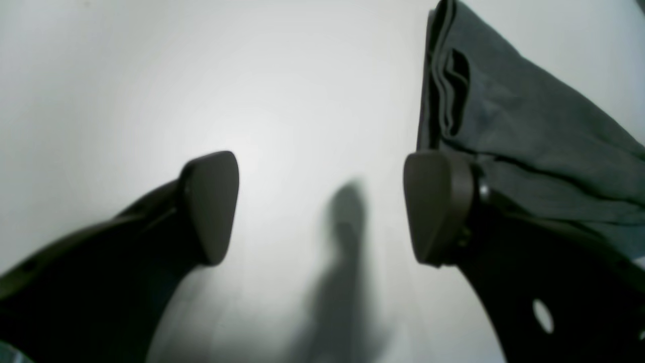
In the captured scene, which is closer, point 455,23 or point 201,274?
point 201,274

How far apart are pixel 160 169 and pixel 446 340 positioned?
19.2 centimetres

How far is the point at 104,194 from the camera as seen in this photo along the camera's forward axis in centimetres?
11.0

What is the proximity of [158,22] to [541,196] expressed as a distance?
0.28m

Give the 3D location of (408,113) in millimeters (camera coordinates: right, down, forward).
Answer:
(53, -46, 179)

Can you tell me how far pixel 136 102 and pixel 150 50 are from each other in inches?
0.98

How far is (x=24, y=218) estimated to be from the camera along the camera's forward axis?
0.10m

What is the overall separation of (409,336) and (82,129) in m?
0.19

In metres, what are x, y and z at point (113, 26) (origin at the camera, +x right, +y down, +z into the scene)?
(-0.093, -0.068, 0.116)

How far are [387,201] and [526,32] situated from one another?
21.9cm

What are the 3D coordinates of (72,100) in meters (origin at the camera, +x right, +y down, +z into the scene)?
(-0.103, -0.034, 0.109)

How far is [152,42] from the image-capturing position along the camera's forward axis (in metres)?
0.12

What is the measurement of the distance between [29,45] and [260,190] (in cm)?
10.6

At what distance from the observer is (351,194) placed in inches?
6.18

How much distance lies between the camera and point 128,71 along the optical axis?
4.61 inches

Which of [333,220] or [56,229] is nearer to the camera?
[56,229]

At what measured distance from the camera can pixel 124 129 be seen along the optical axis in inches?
4.53

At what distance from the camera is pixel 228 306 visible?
12.5 cm

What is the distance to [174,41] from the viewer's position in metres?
0.13

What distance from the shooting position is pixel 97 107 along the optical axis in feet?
0.37
